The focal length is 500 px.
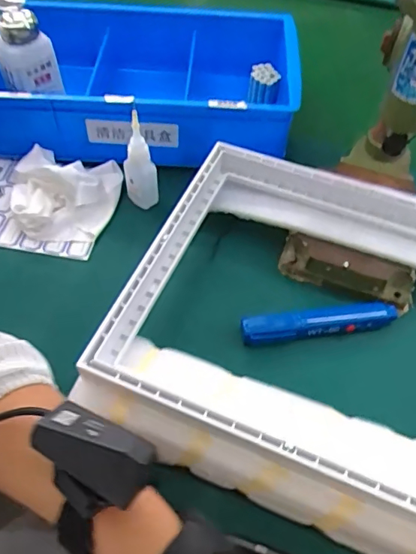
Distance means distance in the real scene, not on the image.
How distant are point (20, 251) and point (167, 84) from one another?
0.354 m

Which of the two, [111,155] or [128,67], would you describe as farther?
[128,67]

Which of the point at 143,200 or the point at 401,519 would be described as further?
the point at 143,200

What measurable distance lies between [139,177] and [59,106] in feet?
0.371

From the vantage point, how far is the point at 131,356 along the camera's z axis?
1.326ft

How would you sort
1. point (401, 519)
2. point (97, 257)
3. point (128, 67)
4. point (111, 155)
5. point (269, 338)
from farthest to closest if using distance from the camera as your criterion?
point (128, 67) → point (111, 155) → point (97, 257) → point (269, 338) → point (401, 519)

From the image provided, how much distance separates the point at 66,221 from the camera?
531 mm

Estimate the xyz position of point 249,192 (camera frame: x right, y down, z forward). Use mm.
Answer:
(42, -86, 516)

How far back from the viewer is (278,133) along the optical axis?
1.800 feet

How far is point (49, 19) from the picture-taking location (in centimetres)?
64.9

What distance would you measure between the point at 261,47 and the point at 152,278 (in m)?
0.393

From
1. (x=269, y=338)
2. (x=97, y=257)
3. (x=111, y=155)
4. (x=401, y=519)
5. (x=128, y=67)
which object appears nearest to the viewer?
(x=401, y=519)

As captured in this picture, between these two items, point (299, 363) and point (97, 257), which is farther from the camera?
point (97, 257)

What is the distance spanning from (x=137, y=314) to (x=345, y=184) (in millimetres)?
236

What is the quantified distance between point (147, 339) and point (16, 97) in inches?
11.83

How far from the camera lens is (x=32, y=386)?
0.341 m

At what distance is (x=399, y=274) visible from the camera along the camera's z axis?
1.555 ft

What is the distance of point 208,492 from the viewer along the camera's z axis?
37.7 centimetres

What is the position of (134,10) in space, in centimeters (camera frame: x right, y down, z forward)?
(-9.4, -33.8, 64.1)

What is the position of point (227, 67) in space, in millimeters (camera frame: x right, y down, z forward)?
(27, -289, 699)

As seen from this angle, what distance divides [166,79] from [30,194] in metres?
0.301

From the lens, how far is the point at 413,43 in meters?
0.351

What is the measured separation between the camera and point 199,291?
0.476m
